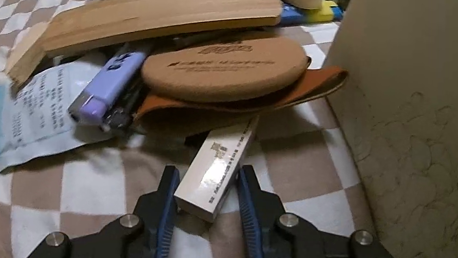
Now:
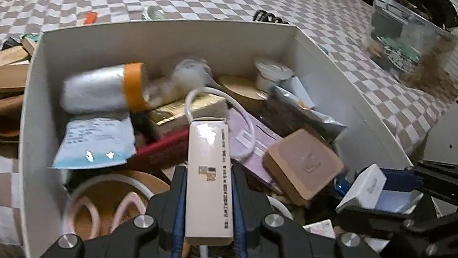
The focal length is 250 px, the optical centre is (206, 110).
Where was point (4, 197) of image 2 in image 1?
hidden
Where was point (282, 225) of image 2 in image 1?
on the gripper
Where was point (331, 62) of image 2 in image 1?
out of view
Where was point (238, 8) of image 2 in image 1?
out of view
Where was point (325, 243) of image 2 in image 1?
on the gripper
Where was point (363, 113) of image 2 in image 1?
out of view
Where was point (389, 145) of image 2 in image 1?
out of view
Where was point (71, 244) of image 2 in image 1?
on the gripper
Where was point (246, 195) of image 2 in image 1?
on the gripper
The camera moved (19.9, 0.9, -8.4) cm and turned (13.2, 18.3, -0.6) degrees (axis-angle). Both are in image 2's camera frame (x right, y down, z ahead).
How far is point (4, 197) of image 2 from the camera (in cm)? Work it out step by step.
In image 1: hidden, so can't triangulate
Depth by eye ≈ 17.4 cm
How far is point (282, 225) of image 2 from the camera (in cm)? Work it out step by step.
In image 1: it moves with the camera, so can't triangulate
Depth by eye ≈ 7.5 cm
